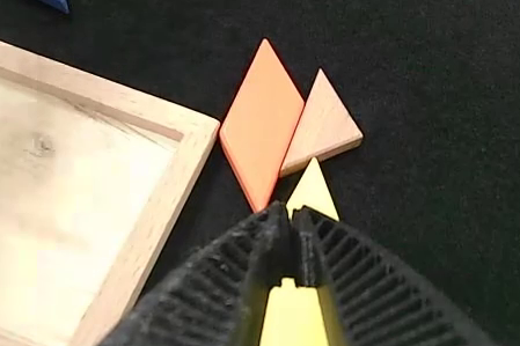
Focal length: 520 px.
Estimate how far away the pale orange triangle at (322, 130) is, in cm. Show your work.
Physical span ~ 2.3 cm
Edges: (299, 122), (358, 144)
Span in the image = sqrt((358 - 299)**2 + (144 - 122)**2) = 63 px
Depth = focal length * physical span / span in the image = 520 * 2.3 / 63 = 19.0 cm
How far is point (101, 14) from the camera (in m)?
0.204
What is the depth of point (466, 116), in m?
0.213
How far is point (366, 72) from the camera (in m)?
0.214
